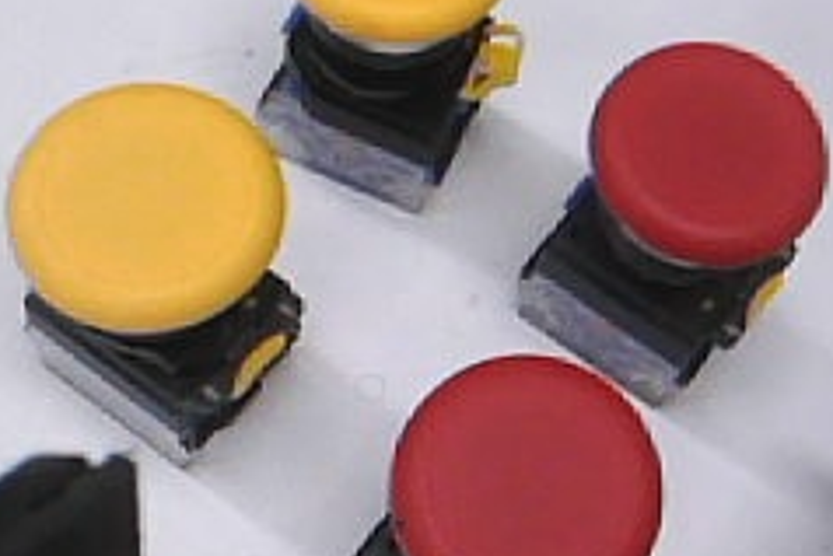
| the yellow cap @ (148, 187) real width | 0.037m. |
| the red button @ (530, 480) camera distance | 0.234m. |
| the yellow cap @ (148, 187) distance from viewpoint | 0.242m. |
